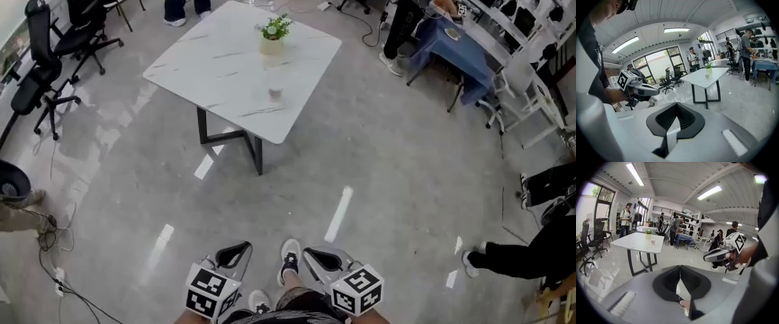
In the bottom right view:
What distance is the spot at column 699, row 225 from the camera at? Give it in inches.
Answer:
Looks like 123.8 in.
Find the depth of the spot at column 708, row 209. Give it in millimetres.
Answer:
It's roughly 2715 mm from the lens.
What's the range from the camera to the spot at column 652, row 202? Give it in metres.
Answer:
5.288 m or so.
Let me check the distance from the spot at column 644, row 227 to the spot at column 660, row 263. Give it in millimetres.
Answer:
About 5522 mm.
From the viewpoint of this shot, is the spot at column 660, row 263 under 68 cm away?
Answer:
No.
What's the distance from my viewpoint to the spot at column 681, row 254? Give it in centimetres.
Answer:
Roughly 197.4 cm.
